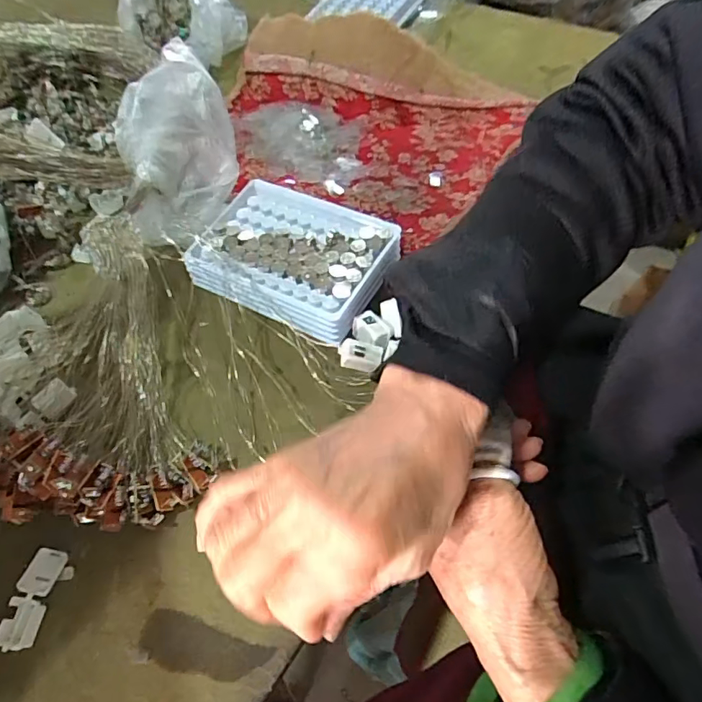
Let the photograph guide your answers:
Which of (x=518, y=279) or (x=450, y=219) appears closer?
(x=518, y=279)

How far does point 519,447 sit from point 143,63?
19.79 inches

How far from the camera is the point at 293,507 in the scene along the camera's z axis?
0.188 m

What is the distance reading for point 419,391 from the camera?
0.227m

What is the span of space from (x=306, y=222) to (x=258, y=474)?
226mm

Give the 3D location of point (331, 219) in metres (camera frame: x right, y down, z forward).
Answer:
(-0.018, -0.093, 0.391)

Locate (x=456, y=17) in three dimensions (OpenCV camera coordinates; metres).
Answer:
(0.105, -0.346, 0.614)

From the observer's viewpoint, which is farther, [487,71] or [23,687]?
[487,71]

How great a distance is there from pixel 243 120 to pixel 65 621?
0.448m

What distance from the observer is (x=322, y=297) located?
13.69 inches

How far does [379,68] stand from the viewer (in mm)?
486

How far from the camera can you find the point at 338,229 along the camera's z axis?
1.252ft

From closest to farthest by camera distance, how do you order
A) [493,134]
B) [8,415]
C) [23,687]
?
[23,687] → [8,415] → [493,134]

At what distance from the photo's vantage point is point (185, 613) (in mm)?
248

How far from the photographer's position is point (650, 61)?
0.909ft

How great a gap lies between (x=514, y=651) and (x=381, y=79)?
46.1 centimetres

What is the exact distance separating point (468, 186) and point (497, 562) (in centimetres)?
30.6

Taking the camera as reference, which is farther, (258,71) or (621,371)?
(258,71)

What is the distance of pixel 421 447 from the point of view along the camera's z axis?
20.6cm

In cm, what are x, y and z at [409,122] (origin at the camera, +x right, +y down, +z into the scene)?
(4.7, -19.7, 49.3)

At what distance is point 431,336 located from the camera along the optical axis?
244 mm

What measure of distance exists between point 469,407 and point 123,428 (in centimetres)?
20.6

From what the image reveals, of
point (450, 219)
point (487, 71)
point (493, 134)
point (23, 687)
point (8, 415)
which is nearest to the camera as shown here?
point (23, 687)
